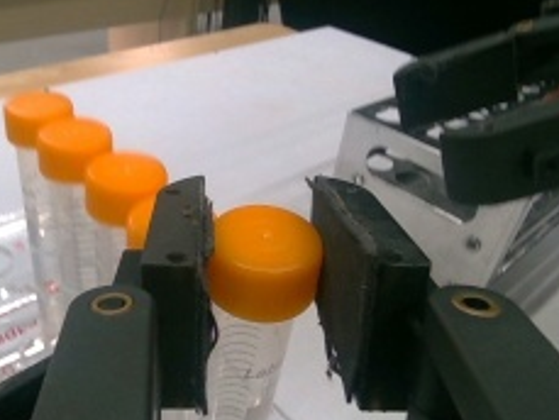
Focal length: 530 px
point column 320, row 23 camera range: 1506 millimetres
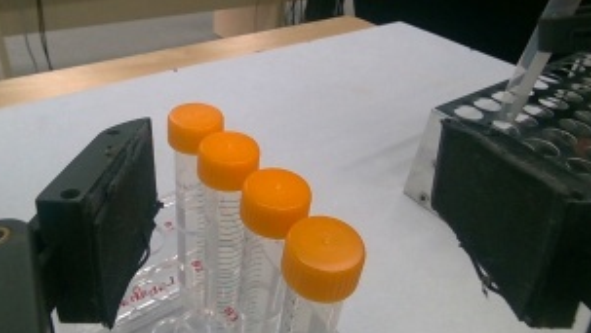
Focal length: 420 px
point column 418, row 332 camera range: 237 millimetres
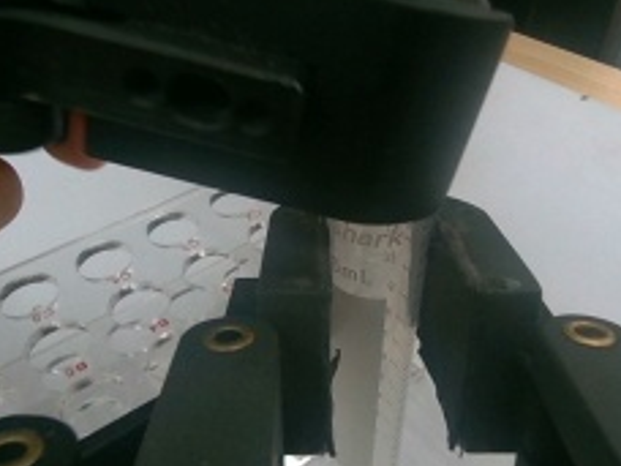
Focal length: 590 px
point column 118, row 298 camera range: 176 millimetres
